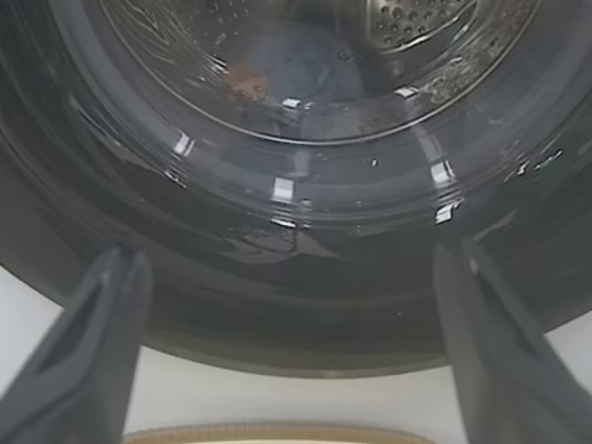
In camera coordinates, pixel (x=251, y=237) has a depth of 15.6 inches.
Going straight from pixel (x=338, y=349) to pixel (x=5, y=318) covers 8.1 inches.
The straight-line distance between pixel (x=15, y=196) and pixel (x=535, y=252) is 10.6 inches.
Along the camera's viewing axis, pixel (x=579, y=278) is 15.2 inches out.
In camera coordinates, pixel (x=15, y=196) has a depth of 13.8 inches.
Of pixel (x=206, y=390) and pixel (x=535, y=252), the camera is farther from pixel (x=206, y=390).
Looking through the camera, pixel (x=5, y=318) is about 17.9 inches away.
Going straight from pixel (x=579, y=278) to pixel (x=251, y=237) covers 7.0 inches.
